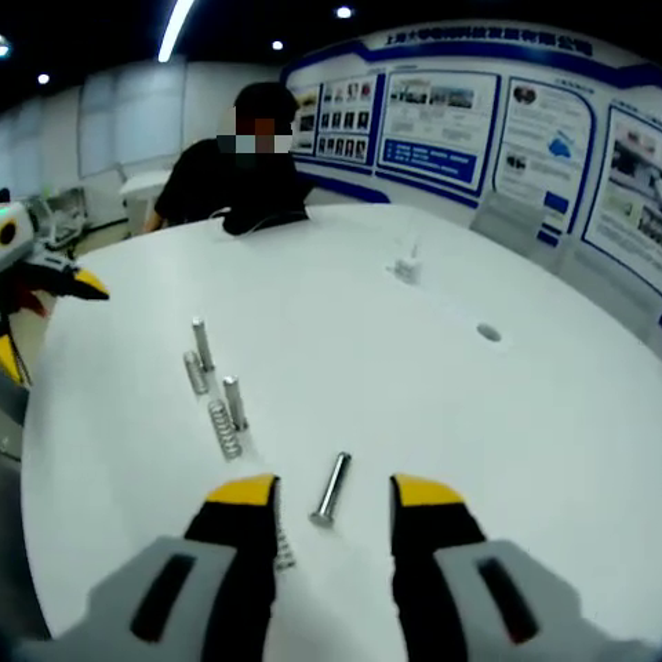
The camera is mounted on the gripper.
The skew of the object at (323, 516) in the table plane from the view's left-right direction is 72°.
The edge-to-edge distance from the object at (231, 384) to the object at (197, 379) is 2 inches.
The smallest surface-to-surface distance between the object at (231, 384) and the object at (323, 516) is 3 inches.
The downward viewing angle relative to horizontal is 36°.
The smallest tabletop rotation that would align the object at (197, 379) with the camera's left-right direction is 58°.
